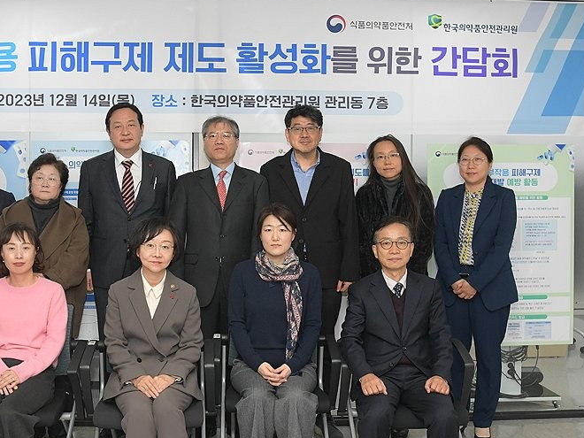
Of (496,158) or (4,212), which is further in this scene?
(496,158)

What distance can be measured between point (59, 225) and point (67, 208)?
11 centimetres

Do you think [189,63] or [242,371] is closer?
[242,371]

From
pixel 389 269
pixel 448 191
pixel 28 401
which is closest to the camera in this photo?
pixel 28 401

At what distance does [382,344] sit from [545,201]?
1951mm

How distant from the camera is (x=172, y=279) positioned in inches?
126

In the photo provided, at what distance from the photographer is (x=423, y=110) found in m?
4.47

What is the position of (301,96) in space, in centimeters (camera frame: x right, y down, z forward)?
(5, -84, 432)

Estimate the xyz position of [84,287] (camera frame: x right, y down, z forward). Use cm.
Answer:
(-128, 42, 367)

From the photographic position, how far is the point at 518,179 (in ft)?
14.9

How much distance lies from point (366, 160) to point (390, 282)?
3.96ft

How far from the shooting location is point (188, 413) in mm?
2893

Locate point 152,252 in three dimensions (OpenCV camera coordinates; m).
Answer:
(-0.71, 0.17, 3.08)

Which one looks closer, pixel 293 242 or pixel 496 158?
pixel 293 242

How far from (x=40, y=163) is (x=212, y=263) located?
1202 millimetres

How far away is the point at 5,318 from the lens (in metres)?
3.01

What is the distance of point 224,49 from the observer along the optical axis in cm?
424

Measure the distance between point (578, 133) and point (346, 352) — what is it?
2.55 meters

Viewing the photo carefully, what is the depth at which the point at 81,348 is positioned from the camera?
302 cm

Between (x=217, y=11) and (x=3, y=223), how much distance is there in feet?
6.60

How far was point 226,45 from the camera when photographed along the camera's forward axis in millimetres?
4243

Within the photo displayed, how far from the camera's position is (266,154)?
4253 mm

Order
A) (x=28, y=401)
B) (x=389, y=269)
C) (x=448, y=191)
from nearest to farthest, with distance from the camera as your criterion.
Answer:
(x=28, y=401) → (x=389, y=269) → (x=448, y=191)
